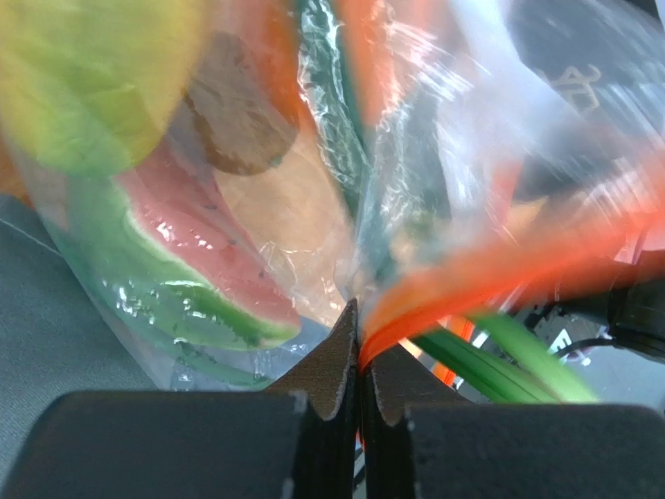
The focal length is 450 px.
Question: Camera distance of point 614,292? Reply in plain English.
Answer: Relative to the camera, point 614,292 sits at a depth of 37.0cm.

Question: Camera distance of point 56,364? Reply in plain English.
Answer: Relative to the camera, point 56,364 sits at a depth of 14.8cm.

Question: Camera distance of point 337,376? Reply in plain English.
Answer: Relative to the camera, point 337,376 sits at a depth of 8.6cm.

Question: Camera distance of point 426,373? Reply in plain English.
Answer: Relative to the camera, point 426,373 sits at a depth of 8.7cm.

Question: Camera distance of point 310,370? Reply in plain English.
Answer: Relative to the camera, point 310,370 sits at a depth of 9.0cm.

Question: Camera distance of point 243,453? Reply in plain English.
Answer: Relative to the camera, point 243,453 sits at a depth of 3.1cm.

